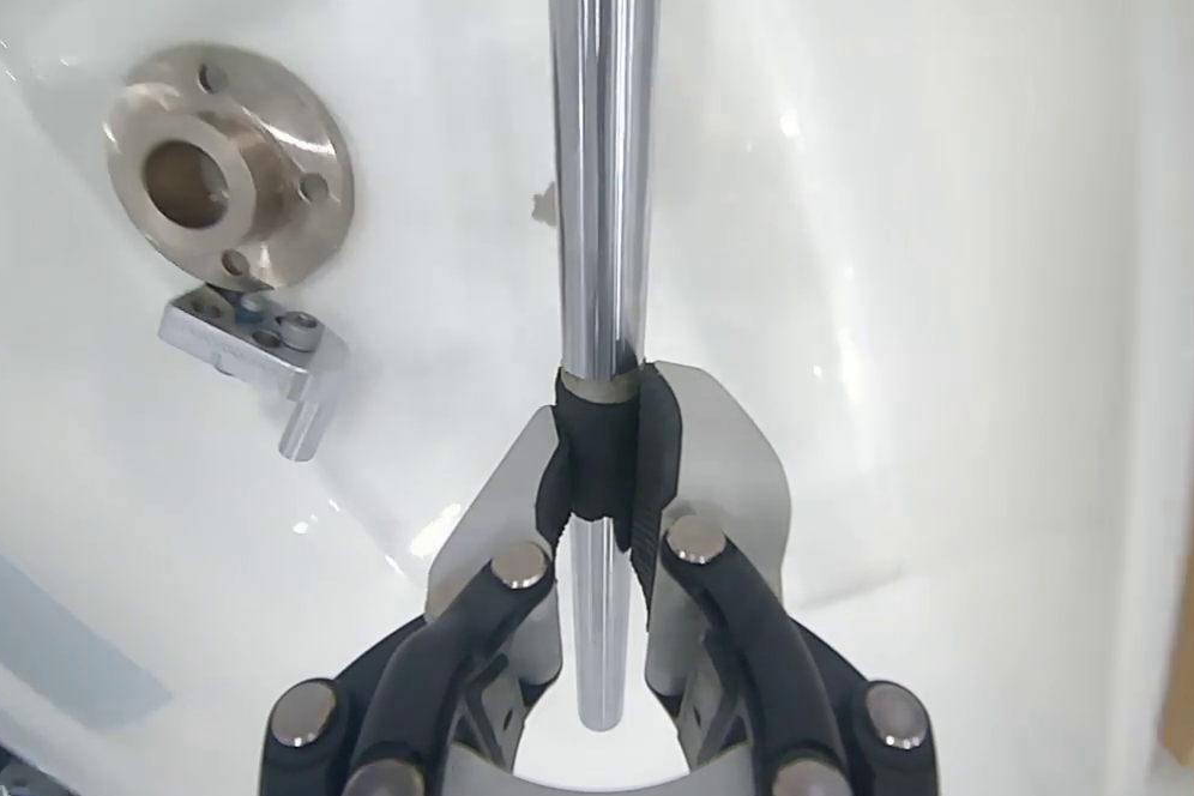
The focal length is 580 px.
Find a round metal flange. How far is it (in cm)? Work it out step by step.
Pixel: (230, 164)
Edge pixels: (133, 69), (324, 261)
Size in the image = √((324 − 133)² + (261 − 69)²) = 271 px
Physical size ≈ 6.3 cm
Depth = focal length × physical size / size in the image = 580 × 6.3 / 271 = 13.5 cm
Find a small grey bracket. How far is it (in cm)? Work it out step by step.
Pixel: (204, 323)
Edge pixels: (198, 288), (331, 415)
Size in the image = √((331 − 198)² + (415 − 288)²) = 184 px
Physical size ≈ 5.1 cm
Depth = focal length × physical size / size in the image = 580 × 5.1 / 184 = 16.1 cm
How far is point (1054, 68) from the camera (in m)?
0.144
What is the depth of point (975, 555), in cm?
22.3
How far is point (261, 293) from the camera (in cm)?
16.0
